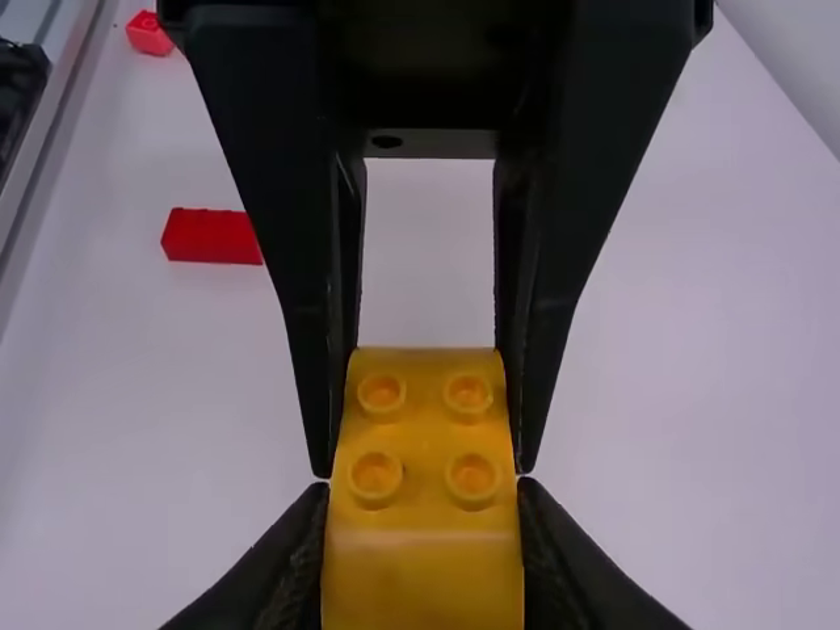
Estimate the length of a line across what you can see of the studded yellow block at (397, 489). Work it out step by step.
Actual span ≈ 3.1 cm
Endpoints: (332, 489), (515, 489)
Span in pixels = 515 − 332 = 183 px
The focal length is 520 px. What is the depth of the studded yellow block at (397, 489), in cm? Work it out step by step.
Distance from the camera = focal length × actual span ÷ span in pixels = 520 × 3.1 ÷ 183 = 8.8 cm
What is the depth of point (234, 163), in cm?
7.5
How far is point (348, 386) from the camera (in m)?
0.100
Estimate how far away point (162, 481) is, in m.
0.270
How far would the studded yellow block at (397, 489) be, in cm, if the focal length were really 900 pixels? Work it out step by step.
Distance from the camera = focal length × actual span ÷ span in pixels = 900 × 3.1 ÷ 183 = 15.2 cm
